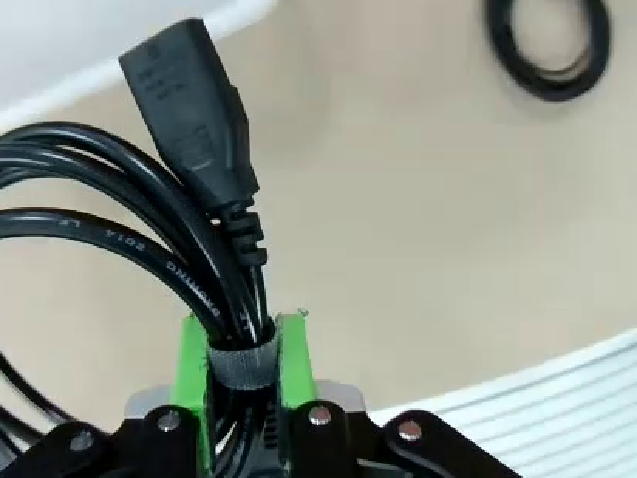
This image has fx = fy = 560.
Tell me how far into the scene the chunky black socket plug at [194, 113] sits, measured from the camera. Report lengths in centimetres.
12.0 cm

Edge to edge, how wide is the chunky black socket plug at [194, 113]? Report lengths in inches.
0.8 in

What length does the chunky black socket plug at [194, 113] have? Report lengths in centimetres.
4.2 cm

